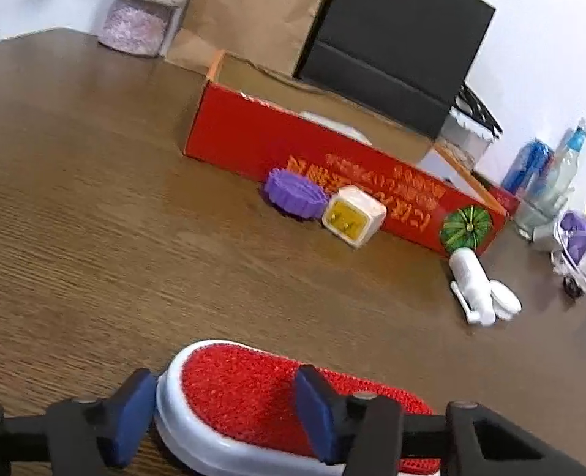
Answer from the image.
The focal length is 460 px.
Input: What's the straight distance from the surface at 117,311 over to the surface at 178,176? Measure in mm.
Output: 169 millimetres.
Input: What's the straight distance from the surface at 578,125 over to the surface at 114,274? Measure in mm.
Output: 961 millimetres.
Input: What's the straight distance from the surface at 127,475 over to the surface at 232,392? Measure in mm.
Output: 48 millimetres.
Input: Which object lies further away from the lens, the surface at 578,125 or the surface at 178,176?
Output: The surface at 578,125.
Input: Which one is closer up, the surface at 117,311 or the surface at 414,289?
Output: The surface at 117,311.
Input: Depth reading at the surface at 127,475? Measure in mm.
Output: 135 millimetres.
